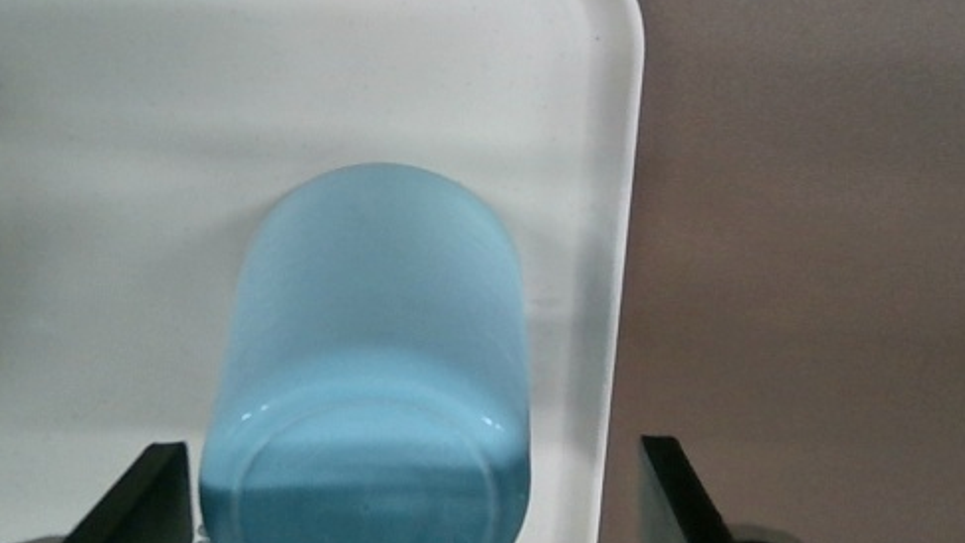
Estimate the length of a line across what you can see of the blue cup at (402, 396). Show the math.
Physical size ≈ 5.3 cm
Opposite edges: (218, 396), (528, 396)
Size in pixels = 528 − 218 = 310 px
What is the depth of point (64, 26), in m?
0.180
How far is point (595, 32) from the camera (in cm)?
19.0
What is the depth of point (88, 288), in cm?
19.7
